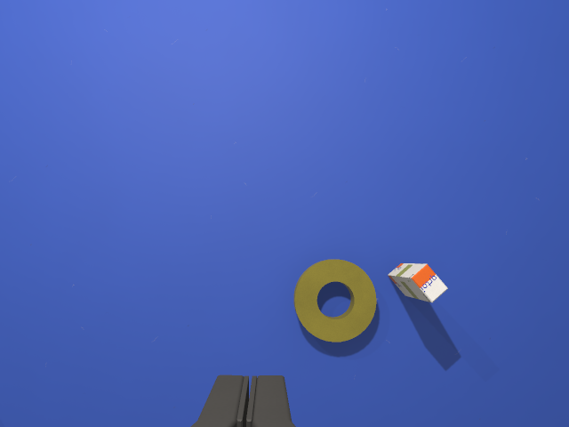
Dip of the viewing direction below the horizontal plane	85 degrees
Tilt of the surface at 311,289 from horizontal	0 degrees
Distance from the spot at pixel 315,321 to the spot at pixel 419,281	0.101 m
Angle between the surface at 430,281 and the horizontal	0 degrees
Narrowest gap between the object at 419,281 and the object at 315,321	0.018 m
